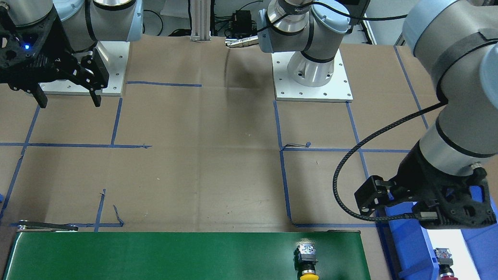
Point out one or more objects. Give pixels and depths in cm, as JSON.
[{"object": "red push button", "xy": [443, 255], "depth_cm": 78.8}]
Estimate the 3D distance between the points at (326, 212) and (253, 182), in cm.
21.0
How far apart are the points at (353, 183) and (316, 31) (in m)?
0.44
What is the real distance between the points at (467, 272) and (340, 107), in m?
0.57
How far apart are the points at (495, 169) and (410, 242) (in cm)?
45.4
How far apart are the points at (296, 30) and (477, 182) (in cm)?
65.1
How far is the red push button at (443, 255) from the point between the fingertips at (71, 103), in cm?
86.7
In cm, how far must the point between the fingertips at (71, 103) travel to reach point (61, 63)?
9.7
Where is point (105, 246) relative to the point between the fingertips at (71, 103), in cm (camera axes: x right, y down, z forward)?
-0.1, 28.2, 16.6
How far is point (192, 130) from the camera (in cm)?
99.8
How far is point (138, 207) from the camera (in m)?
0.87
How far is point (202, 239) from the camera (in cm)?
76.7
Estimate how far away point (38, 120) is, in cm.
99.2
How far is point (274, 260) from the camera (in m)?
0.75
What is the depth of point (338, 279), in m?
0.74
